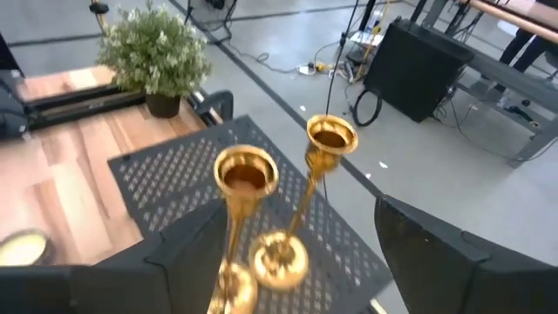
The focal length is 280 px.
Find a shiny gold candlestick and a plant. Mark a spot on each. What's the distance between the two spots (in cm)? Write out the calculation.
Shiny gold candlestick: at (277, 255), depth ≈ 30.0 cm
Plant: at (152, 47), depth ≈ 48.5 cm
Gap in the image plane ≈ 36.5 cm
Depth gap = 48.5 - 30.0 = 18.5 cm
Total distance = sqrt(gap in the image plane^2 + depth gap^2) = sqrt(36.5^2 + 18.5^2) = 40.9 cm
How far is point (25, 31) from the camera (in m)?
2.17
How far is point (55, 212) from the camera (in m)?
0.44
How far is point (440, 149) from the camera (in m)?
2.11
